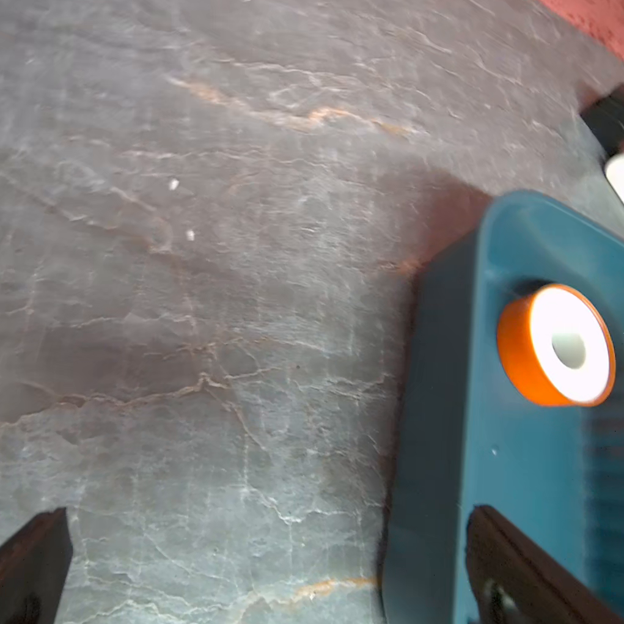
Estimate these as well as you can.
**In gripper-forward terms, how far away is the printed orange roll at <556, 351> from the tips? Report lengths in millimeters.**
approx. 161 mm

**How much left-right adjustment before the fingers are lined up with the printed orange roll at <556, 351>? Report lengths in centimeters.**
19.0 cm to the right

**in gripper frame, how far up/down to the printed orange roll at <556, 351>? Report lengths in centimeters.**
6.3 cm down

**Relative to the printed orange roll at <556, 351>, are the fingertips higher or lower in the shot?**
lower

